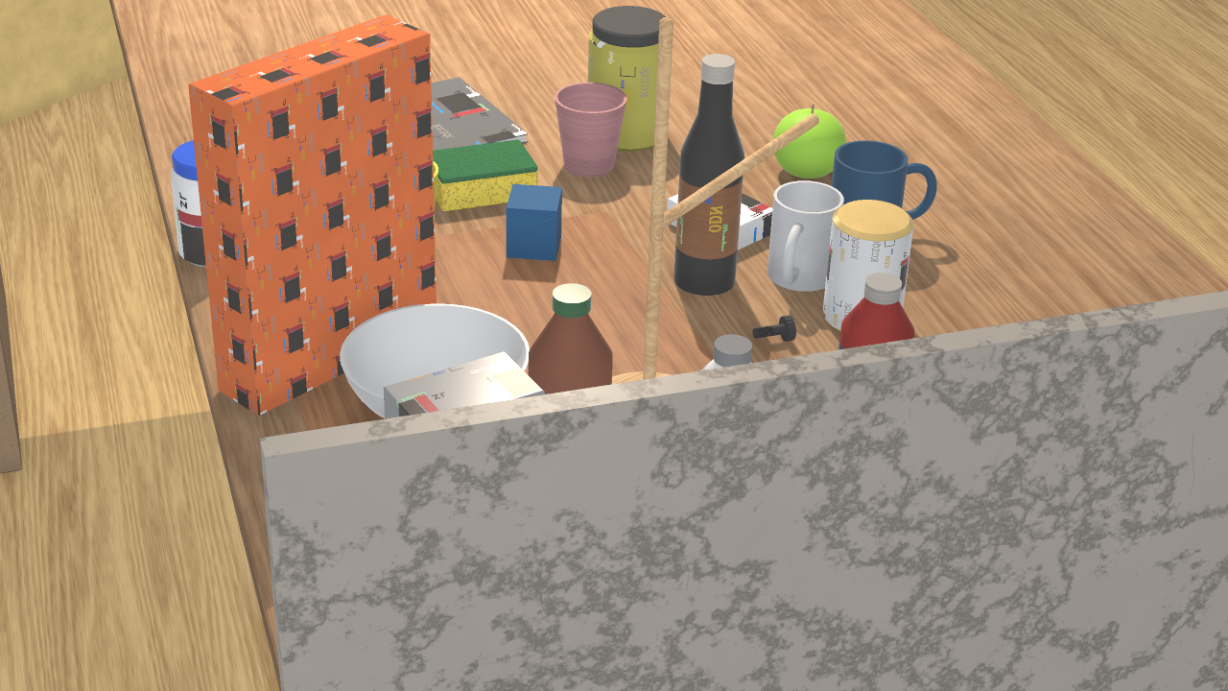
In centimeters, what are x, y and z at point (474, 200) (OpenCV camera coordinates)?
(-14.4, -14.9, 195.2)

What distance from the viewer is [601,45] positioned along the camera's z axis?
2.02 metres

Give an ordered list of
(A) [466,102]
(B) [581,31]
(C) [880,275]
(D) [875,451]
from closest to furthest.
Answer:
(D) [875,451]
(C) [880,275]
(A) [466,102]
(B) [581,31]

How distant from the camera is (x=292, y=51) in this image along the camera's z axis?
1.56 meters

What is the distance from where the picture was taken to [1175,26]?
4.82 m

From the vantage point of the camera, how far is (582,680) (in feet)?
4.27

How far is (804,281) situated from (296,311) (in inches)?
19.82

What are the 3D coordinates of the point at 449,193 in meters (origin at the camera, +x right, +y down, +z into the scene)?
(-0.168, -0.155, 1.938)

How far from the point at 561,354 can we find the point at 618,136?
0.60 metres

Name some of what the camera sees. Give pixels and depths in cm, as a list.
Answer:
- bolt (781, 329): 174.9 cm
- jar (628, 67): 201.9 cm

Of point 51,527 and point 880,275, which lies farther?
point 51,527

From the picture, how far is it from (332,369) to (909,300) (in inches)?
21.98

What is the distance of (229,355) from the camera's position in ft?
5.33

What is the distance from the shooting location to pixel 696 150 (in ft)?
5.75

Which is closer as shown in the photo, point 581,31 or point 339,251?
point 339,251

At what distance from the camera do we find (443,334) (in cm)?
168.9

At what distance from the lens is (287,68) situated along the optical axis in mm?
1533

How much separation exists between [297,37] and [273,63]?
2.600 ft
